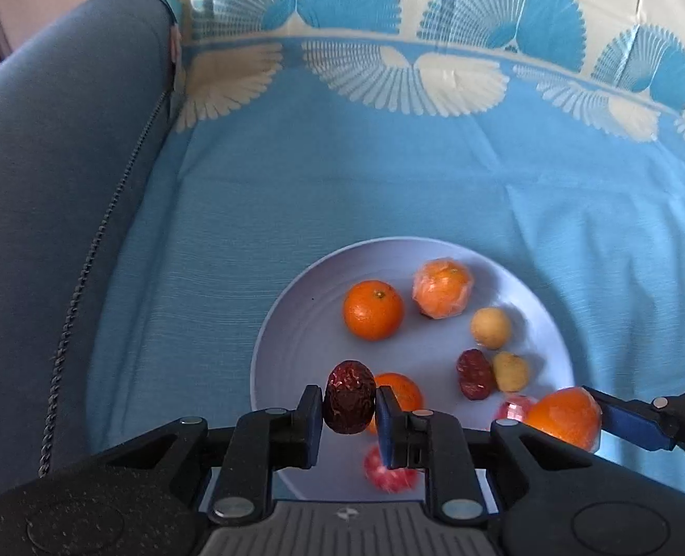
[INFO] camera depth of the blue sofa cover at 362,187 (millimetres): 316
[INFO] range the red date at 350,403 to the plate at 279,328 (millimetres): 97
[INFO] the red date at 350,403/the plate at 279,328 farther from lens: plate
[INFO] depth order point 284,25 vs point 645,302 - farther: point 284,25
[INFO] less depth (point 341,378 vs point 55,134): point 341,378
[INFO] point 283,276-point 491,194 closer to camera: point 283,276
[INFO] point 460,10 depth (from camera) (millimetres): 397
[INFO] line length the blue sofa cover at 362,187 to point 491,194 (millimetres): 113
